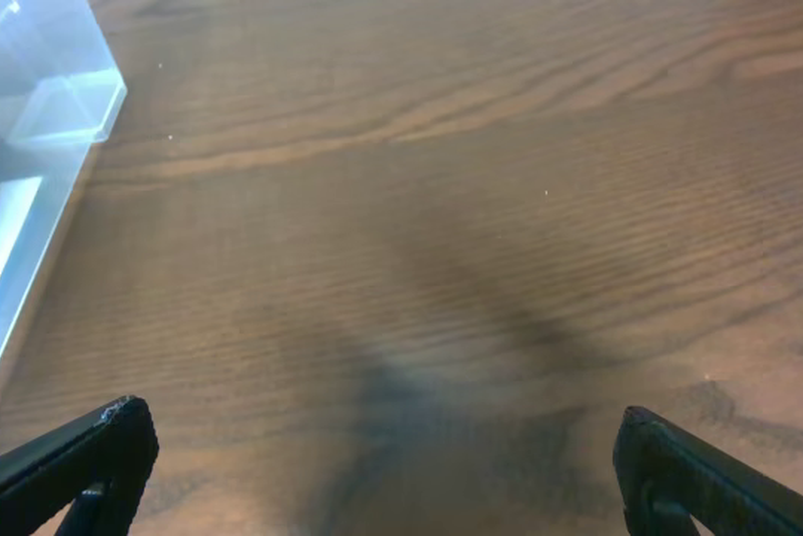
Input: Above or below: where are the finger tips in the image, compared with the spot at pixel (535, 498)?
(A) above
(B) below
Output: A
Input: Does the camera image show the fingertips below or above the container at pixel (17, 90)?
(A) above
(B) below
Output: B
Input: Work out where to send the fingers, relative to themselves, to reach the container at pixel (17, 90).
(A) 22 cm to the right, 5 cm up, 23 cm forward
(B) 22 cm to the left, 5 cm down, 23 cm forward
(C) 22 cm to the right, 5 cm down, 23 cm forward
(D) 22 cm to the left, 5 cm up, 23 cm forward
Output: D
